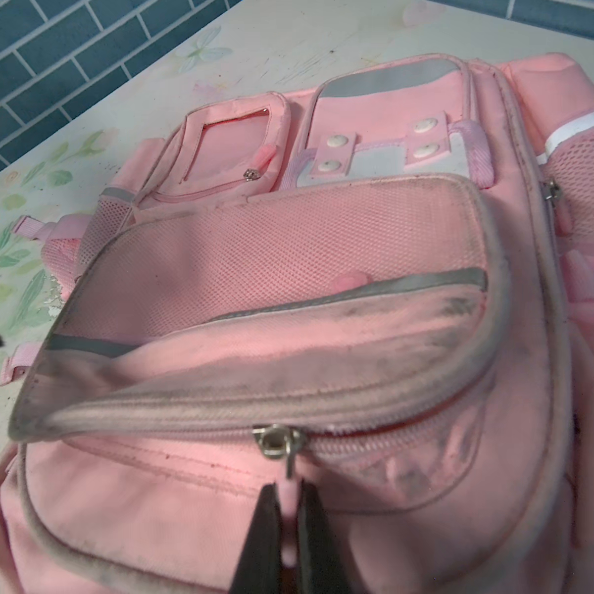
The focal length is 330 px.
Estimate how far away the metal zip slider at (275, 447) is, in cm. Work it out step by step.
True size ~ 1.2 cm
Edges: (255, 439), (296, 455)
Size in the image = sqrt((296 - 255)**2 + (455 - 439)**2) = 44 px
Depth = focal length * true size / size in the image = 330 * 1.2 / 44 = 9.0 cm
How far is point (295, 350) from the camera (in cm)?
11.5
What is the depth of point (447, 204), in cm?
14.0
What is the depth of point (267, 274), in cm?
15.2
